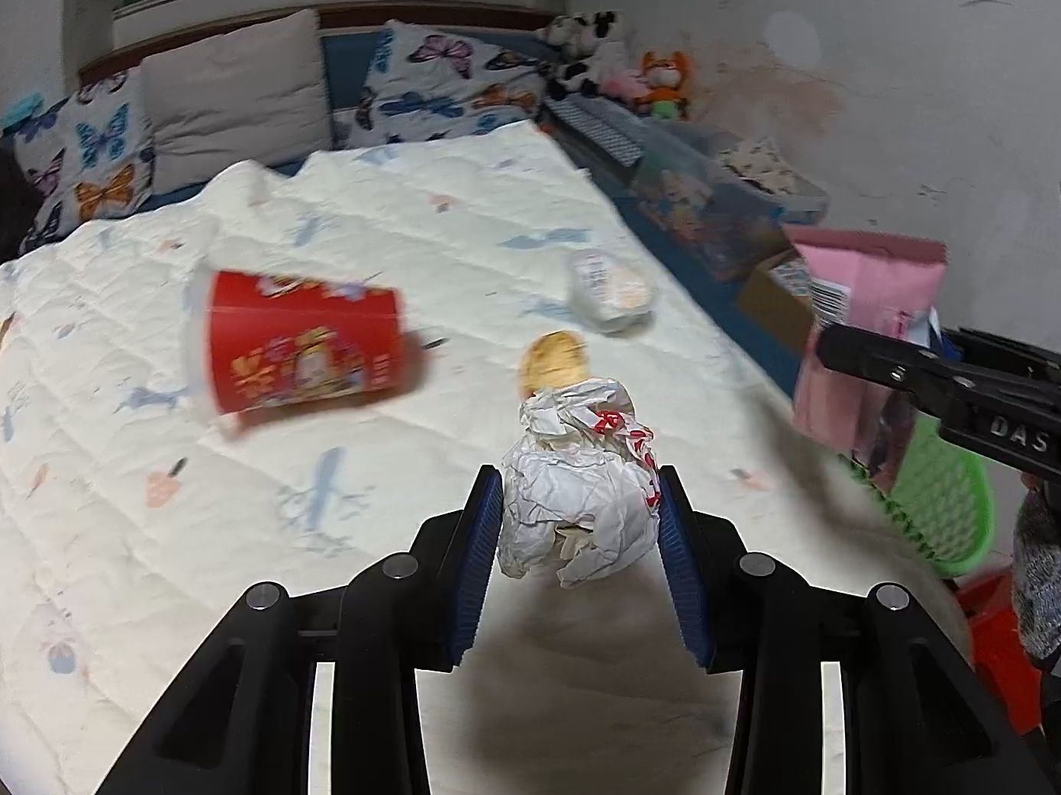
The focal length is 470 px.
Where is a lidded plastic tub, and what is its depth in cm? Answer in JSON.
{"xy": [611, 288], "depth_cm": 33.2}
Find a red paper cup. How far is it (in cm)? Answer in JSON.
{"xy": [307, 348], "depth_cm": 20.3}
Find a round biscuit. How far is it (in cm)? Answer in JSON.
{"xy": [553, 361], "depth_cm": 27.8}
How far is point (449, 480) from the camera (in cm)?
23.1
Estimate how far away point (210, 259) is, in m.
0.304
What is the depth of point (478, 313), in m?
0.326
